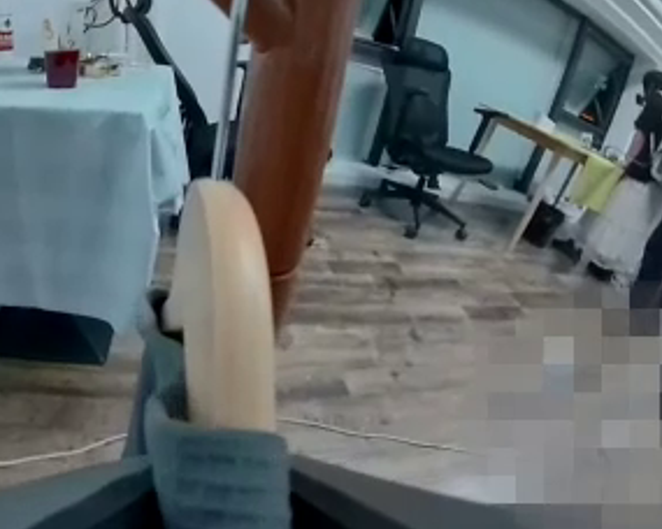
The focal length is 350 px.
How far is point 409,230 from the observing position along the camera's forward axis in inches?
71.23

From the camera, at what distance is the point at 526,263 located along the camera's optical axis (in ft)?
6.589

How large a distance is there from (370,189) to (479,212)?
83.3 cm

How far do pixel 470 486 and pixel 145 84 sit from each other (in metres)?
1.160

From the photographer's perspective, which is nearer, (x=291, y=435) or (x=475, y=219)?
(x=291, y=435)

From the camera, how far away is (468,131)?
2552 mm

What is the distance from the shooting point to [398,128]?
5.860 feet

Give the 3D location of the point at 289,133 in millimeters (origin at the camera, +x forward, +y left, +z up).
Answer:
(104, 11, 40)

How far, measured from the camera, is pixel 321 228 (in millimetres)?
1641

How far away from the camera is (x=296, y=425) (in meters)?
0.809

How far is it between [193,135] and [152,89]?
0.610 meters

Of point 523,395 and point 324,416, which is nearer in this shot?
point 324,416

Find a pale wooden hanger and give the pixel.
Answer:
(224, 309)

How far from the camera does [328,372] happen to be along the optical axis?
979 mm

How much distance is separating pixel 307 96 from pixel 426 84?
2.198m

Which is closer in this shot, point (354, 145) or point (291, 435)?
point (291, 435)

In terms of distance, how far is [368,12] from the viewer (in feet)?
6.531

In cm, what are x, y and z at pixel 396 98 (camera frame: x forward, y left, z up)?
(194.5, -39.6, 92.5)
